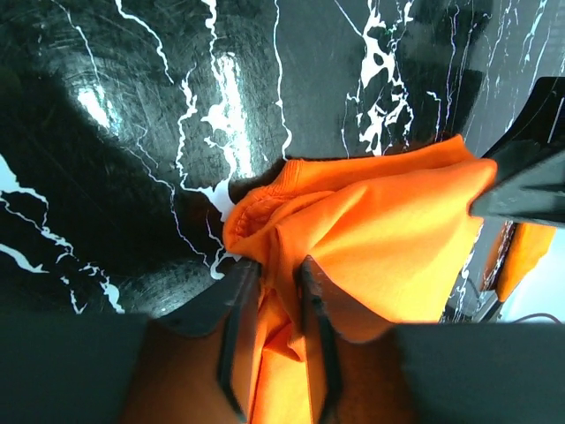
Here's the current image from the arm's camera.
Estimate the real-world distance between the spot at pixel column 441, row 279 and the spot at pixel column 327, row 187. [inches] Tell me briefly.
Straight line: 5.5 inches.

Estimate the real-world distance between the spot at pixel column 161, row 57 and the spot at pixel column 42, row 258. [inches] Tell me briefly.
Straight line: 2.7 inches.

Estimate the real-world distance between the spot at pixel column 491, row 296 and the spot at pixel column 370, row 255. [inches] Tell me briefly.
Straight line: 22.3 inches.

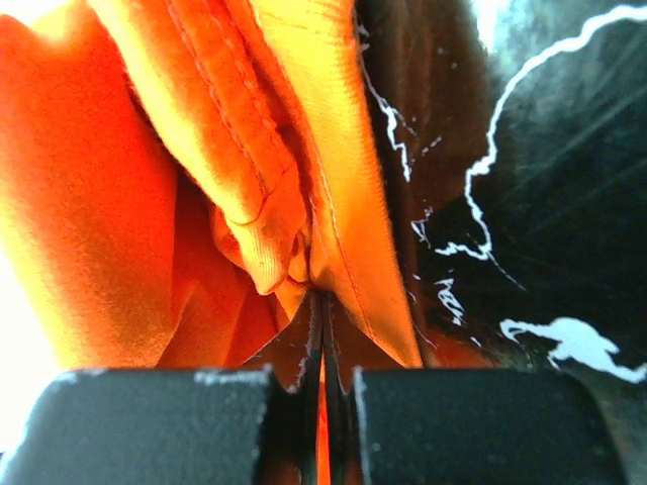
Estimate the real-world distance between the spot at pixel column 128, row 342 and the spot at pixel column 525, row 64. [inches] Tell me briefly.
Straight line: 3.5 inches.

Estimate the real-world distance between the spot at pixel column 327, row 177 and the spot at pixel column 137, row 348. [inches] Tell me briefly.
Straight line: 2.3 inches.

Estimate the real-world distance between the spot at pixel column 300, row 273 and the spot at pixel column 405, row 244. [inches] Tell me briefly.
Straight line: 1.7 inches.

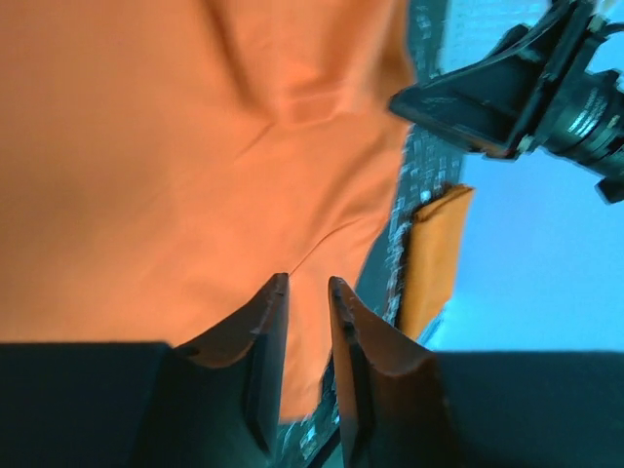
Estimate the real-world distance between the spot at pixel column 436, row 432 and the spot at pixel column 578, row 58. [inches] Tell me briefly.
Straight line: 11.1 inches.

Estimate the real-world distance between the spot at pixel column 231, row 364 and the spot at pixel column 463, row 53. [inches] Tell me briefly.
Straight line: 20.1 inches.

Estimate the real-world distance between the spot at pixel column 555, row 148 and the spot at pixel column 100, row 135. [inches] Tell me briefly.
Straight line: 11.6 inches.

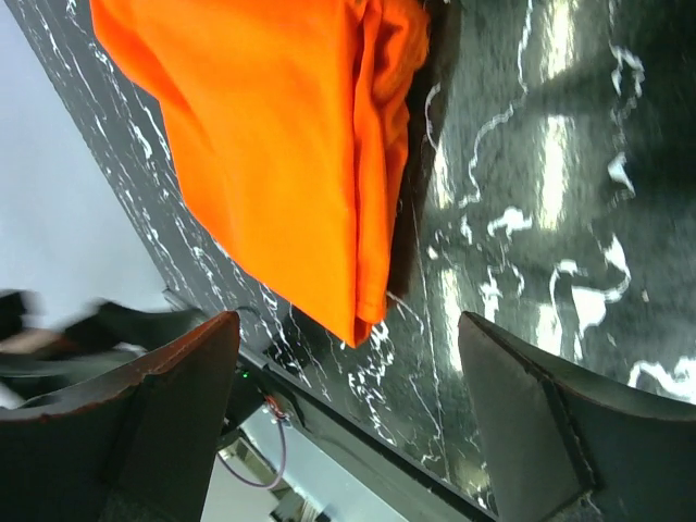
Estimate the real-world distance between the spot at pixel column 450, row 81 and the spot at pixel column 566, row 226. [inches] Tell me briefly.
Straight line: 2.9 inches.

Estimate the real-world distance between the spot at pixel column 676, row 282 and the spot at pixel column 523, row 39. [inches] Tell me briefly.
Straight line: 4.0 inches.

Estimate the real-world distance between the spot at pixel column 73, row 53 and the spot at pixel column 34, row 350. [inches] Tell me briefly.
Straight line: 12.4 inches.

